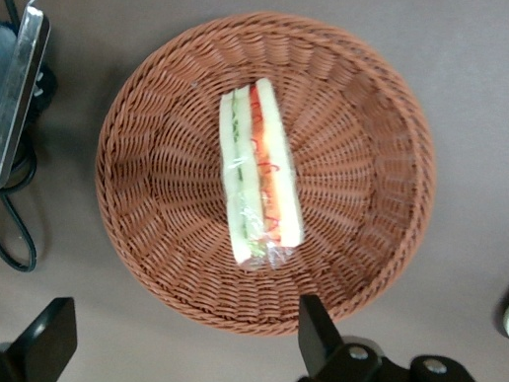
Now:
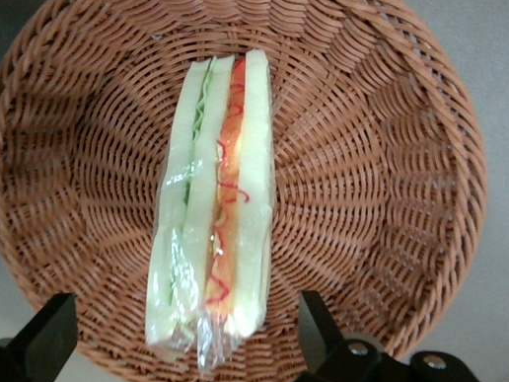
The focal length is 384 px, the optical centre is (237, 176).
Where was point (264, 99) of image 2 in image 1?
[274, 107]
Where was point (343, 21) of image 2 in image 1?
[313, 49]
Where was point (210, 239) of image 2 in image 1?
[261, 197]
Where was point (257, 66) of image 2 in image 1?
[265, 88]
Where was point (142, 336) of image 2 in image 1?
[222, 295]
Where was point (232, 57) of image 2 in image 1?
[247, 86]
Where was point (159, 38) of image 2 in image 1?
[196, 84]
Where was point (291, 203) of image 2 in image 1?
[307, 175]
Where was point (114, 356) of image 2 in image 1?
[206, 311]
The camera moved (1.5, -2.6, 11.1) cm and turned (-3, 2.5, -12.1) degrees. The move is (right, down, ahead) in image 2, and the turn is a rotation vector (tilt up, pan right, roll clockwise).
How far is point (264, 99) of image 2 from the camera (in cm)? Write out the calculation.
Same point in image 1: (274, 107)
Lens distortion: small
With the camera's turn undone = (274, 107) rotated by (3, -2.5, 12.1) degrees = (273, 94)
Disparity in x = 273 − 264 = 9 px, too small to triangulate
Depth by eye ≈ 19.8 cm
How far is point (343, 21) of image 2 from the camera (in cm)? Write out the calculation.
Same point in image 1: (313, 49)
Lens distortion: small
With the camera's turn undone = (313, 49) rotated by (3, -2.5, 12.1) degrees = (324, 45)
Disparity in y = 45 − 21 = 24 px
Pixels from centre = 45 − 176 = -131 px
Depth = (focal length × move down − pixels from centre × move ahead) ÷ disparity = (384 × (-2.6) − (-131) × 11.1) ÷ 24 = (-998.4 − (-1454.1)) ÷ 24 = 455.7 ÷ 24 = 19.0 cm
